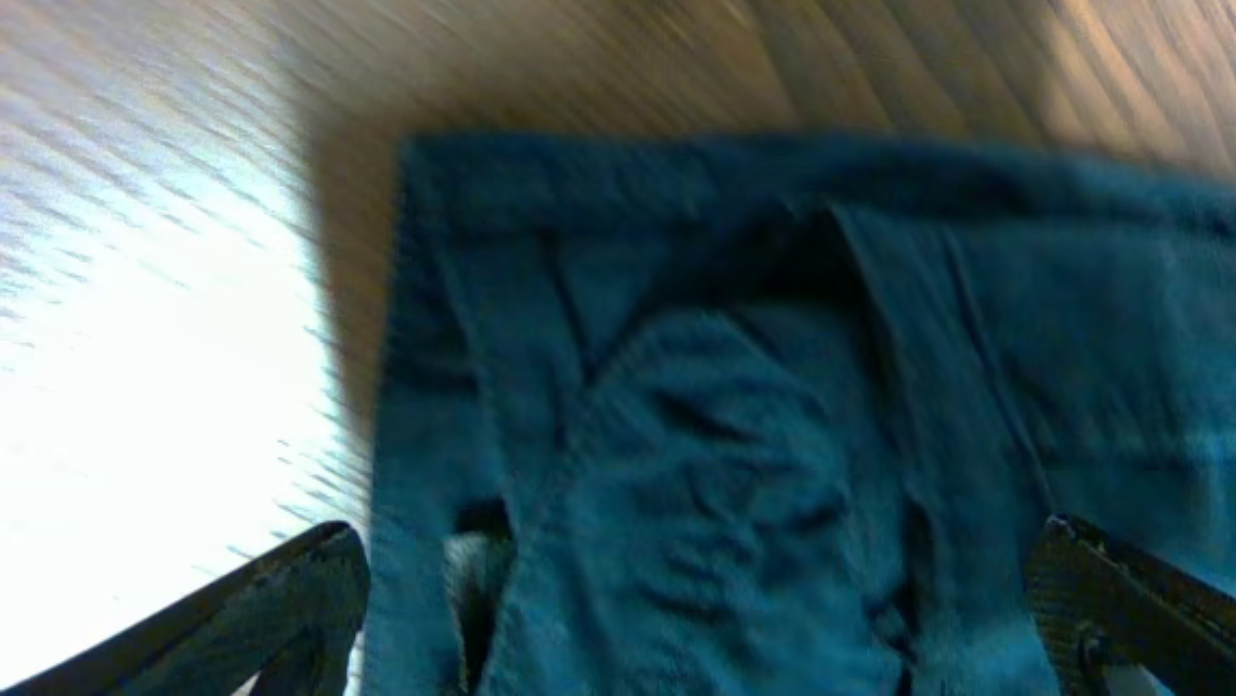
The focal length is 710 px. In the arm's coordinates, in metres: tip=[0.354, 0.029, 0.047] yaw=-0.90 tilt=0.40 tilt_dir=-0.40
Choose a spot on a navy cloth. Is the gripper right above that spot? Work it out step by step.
Navy cloth: at (783, 356)
Where the gripper would land: (606, 411)
Gap right in the picture ≈ 0.038 m
Gap up in the picture ≈ 0.008 m
Picture right, in the arm's axes = (cos(yaw), sin(yaw)) = (cos(-0.90), sin(-0.90)) = (0.622, -0.783)
Picture up, in the arm's axes = (-sin(yaw), cos(yaw)) = (0.783, 0.622)
Move = gap right × picture right + gap up × picture up = 0.038 × (0.622, -0.783) + 0.008 × (0.783, 0.622) = (0.030, -0.025) m
Target = tip + move = (0.354, 0.029) + (0.030, -0.025) = (0.384, 0.004) m
Distance to move = √(0.030² + (-0.025)²) = 0.039 m
Lined up (within 0.02 m)? 0.039 ≥ 0.02, so no
